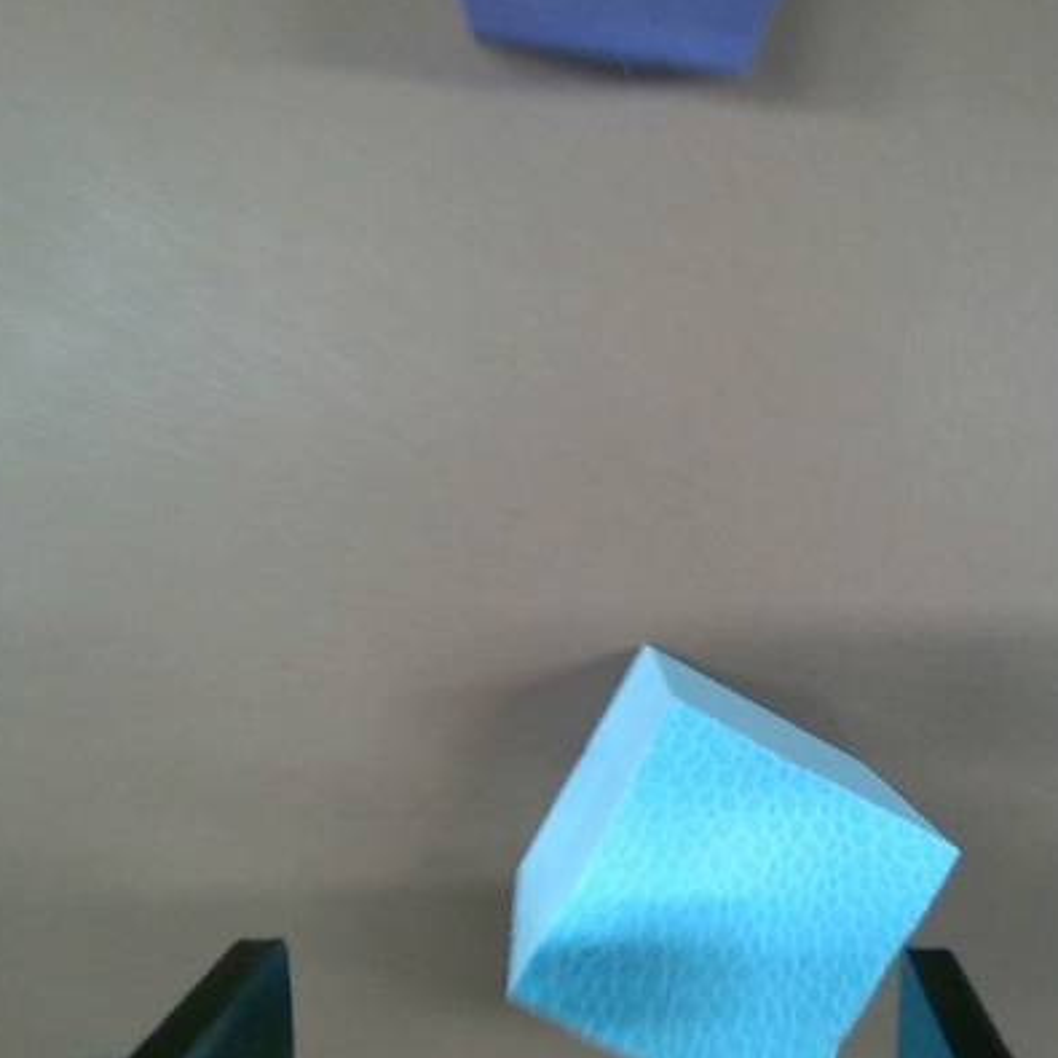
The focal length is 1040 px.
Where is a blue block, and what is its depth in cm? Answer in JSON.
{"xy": [641, 6], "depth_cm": 19.0}
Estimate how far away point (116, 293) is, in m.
0.220
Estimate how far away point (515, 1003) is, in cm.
24.4
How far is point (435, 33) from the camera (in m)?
0.223
